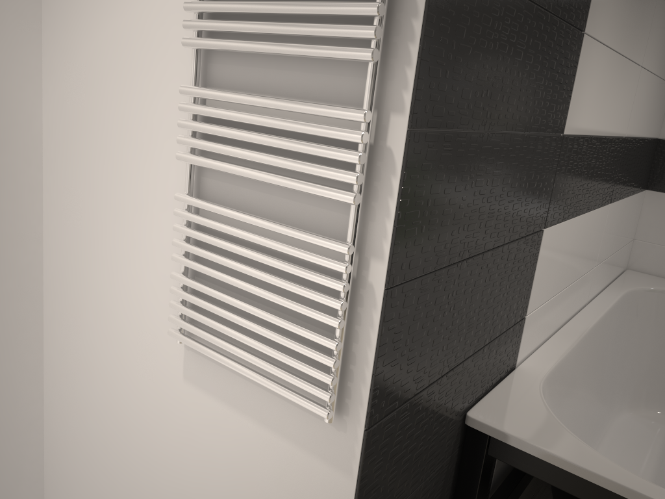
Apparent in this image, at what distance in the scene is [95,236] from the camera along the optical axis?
5.11 ft

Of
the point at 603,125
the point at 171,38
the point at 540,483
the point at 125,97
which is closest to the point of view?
the point at 171,38

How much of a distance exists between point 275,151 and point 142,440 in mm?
916

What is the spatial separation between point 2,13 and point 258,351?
1.12m

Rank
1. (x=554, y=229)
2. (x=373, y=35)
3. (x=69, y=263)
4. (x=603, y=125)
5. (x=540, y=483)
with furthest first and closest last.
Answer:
1. (x=540, y=483)
2. (x=603, y=125)
3. (x=554, y=229)
4. (x=69, y=263)
5. (x=373, y=35)

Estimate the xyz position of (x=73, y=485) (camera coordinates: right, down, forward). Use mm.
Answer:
(-813, 801, 1807)

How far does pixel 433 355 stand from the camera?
125cm

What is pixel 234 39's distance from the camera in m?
1.10

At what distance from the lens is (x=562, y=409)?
2.02 meters

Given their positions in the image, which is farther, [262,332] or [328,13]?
[262,332]

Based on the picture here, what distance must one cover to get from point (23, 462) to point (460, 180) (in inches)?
65.5

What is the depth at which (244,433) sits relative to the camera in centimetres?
129

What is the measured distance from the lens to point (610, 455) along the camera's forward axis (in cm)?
253

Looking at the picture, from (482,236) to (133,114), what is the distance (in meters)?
0.88

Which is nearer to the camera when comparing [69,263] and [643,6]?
[69,263]

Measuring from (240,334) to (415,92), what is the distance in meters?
0.60

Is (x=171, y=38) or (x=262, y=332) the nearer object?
(x=262, y=332)

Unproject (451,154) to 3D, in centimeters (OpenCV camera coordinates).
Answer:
(23, -14, 109)

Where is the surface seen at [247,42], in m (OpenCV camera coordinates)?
(-0.16, -0.35, 1.07)

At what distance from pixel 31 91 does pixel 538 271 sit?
5.15 ft

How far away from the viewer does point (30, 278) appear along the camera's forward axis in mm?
1731

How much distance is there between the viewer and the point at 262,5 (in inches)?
40.8

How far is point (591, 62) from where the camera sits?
5.61 ft
